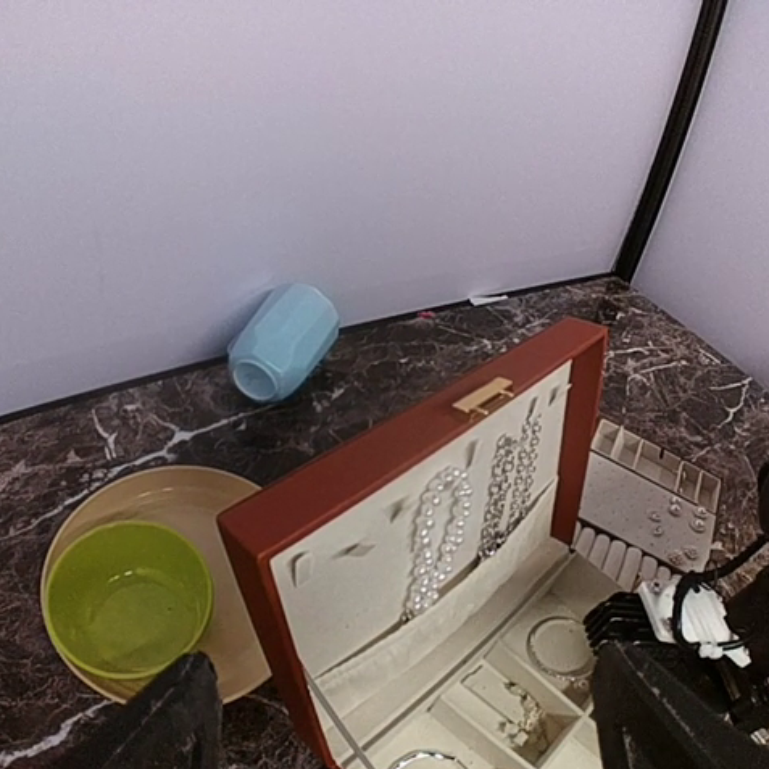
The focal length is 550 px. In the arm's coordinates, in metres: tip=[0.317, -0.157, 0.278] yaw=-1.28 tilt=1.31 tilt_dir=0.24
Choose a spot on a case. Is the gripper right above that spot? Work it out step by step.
Case: pixel (476, 681)
Spot straight below the gripper: below the image
Gap right in the image ≈ 0.092 m
Gap up in the image ≈ 0.103 m
Image right, in the arm's axes = (cos(yaw), sin(yaw)) = (cos(-1.28), sin(-1.28)) = (0.287, -0.958)
Image up, in the arm's axes = (-sin(yaw), cos(yaw)) = (0.958, 0.287)
Move = gap right · image right + gap up · image up = 0.092 · (0.287, -0.958) + 0.103 · (0.958, 0.287) = (0.125, -0.059) m
Target = tip + move = (0.317, -0.157) + (0.125, -0.059) = (0.442, -0.216) m
Distance to move = √(0.125² + (-0.059)²) = 0.138 m
Lined up (within 0.02 m)? 0.138 ≥ 0.02, so no
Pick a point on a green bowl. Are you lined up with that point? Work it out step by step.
Green bowl: pixel (128, 608)
Spot straight below the gripper: below the image
Gap right in the image ≈ -0.150 m
Gap up in the image ≈ 0.124 m
Image right, in the arm's axes = (cos(yaw), sin(yaw)) = (cos(-1.28), sin(-1.28)) = (0.287, -0.958)
Image up, in the arm's axes = (-sin(yaw), cos(yaw)) = (0.958, 0.287)
Move = gap right · image right + gap up · image up = -0.150 · (0.287, -0.958) + 0.124 · (0.958, 0.287) = (0.076, 0.179) m
Target = tip + move = (0.317, -0.157) + (0.076, 0.179) = (0.393, 0.022) m
Distance to move = √(0.076² + 0.179²) = 0.194 m
Lined up (within 0.02 m)? 0.194 ≥ 0.02, so no
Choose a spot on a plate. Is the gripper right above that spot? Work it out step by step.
Plate: pixel (181, 498)
Spot straight below the gripper: below the image
Gap right in the image ≈ -0.137 m
Gap up in the image ≈ 0.229 m
Image right, in the arm's axes = (cos(yaw), sin(yaw)) = (cos(-1.28), sin(-1.28)) = (0.287, -0.958)
Image up, in the arm's axes = (-sin(yaw), cos(yaw)) = (0.958, 0.287)
Move = gap right · image right + gap up · image up = -0.137 · (0.287, -0.958) + 0.229 · (0.958, 0.287) = (0.180, 0.197) m
Target = tip + move = (0.317, -0.157) + (0.180, 0.197) = (0.497, 0.040) m
Distance to move = √(0.180² + 0.197²) = 0.267 m
Lined up (within 0.02 m)? 0.267 ≥ 0.02, so no
